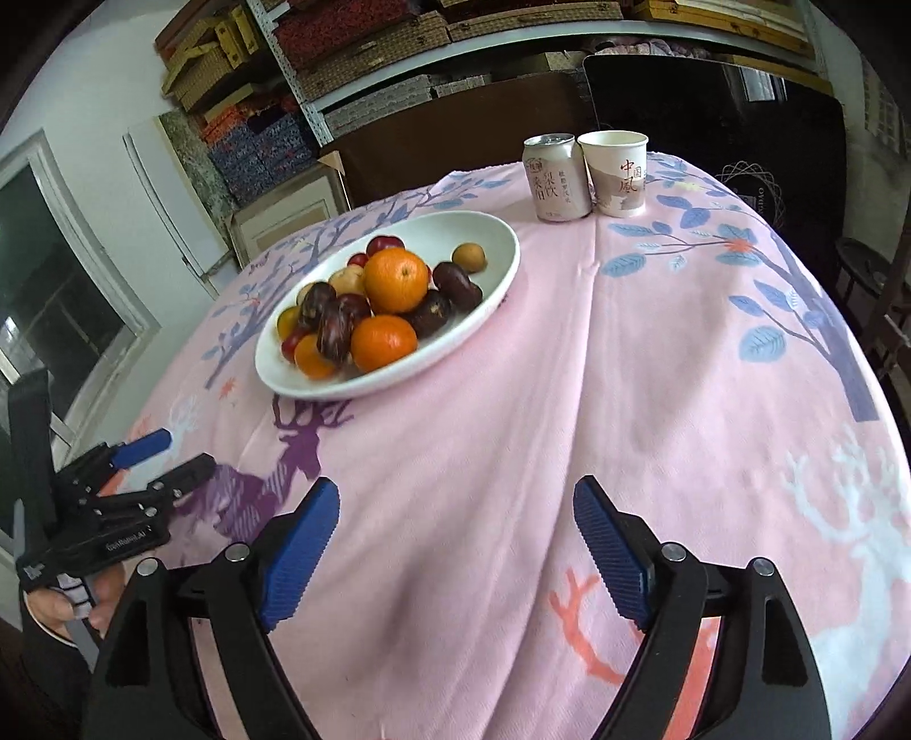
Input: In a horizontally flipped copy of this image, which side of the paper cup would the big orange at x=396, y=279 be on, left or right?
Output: Right
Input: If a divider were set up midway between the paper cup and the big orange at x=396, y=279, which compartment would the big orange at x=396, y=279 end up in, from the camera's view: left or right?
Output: Left
